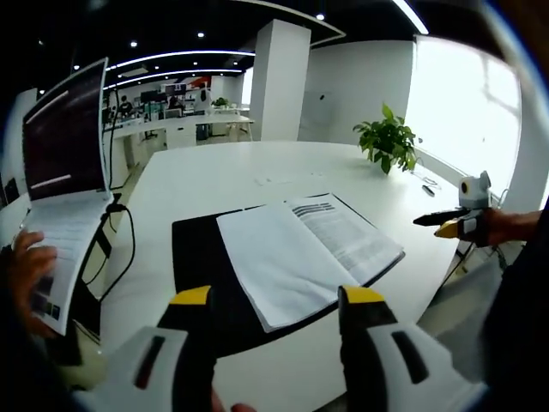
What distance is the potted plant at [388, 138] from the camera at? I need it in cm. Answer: 77.8 centimeters
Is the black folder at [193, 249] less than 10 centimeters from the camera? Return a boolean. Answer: false
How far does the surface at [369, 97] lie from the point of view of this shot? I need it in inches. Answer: 85.7 inches
